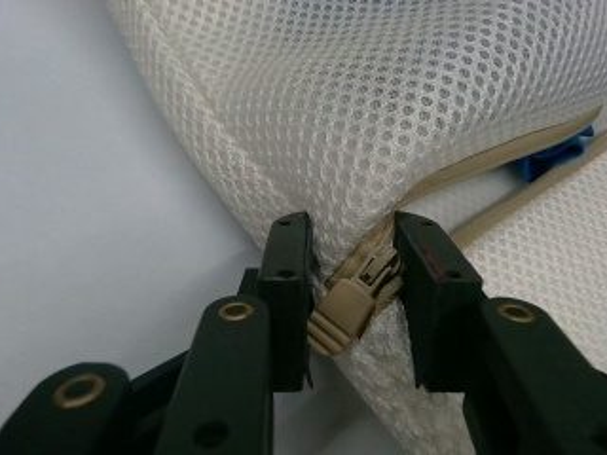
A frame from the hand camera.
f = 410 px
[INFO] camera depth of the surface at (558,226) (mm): 154
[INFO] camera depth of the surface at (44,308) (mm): 109
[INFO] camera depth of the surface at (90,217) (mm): 124
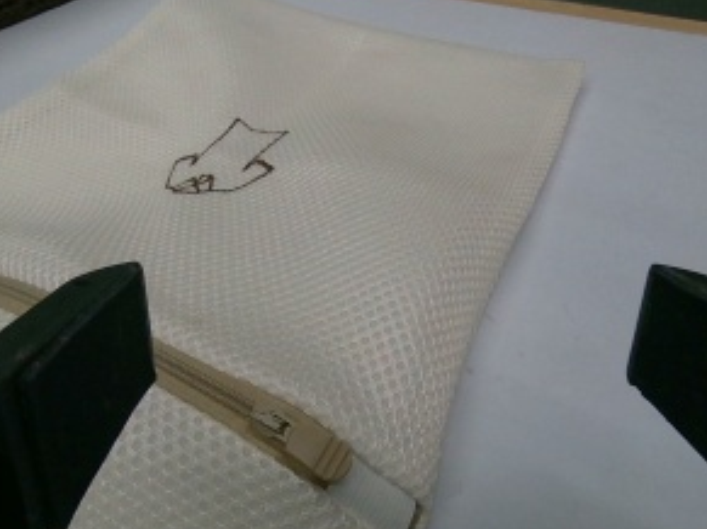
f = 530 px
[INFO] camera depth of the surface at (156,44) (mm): 361
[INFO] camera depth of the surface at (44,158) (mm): 274
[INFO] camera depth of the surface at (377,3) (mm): 431
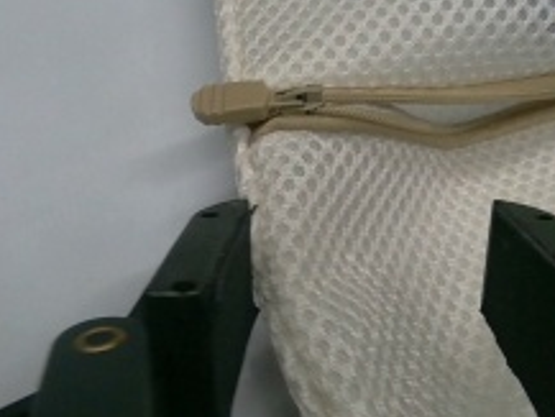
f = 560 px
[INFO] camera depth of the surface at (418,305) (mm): 106
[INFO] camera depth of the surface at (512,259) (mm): 86
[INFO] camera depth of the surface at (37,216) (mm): 134
